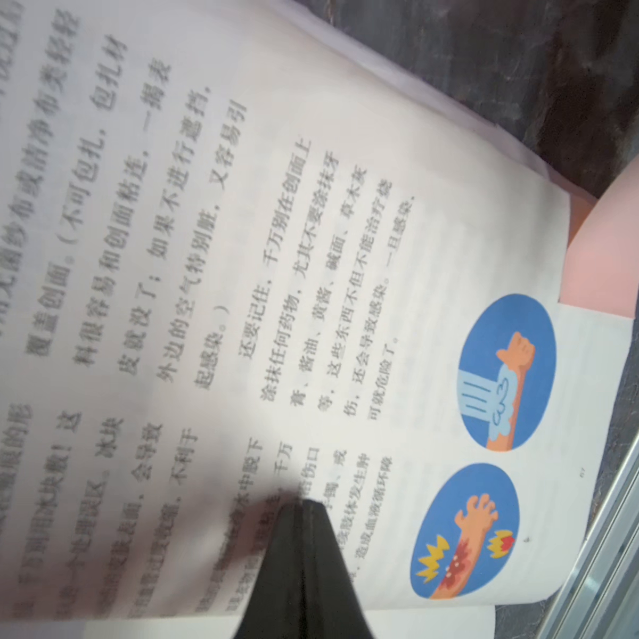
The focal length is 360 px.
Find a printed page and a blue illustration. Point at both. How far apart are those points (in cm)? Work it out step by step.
Printed page: at (180, 283), depth ≈ 8.1 cm
Blue illustration: at (506, 362), depth ≈ 12.3 cm
Offset across the image ≈ 10.0 cm
Depth offset = 12.3 - 8.1 = 4.2 cm
Straight-line distance = √(offset across the image² + depth offset²) = √(10.0² + 4.2²) = 10.8 cm
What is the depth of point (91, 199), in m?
0.07
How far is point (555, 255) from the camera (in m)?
0.13
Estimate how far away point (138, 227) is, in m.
0.08
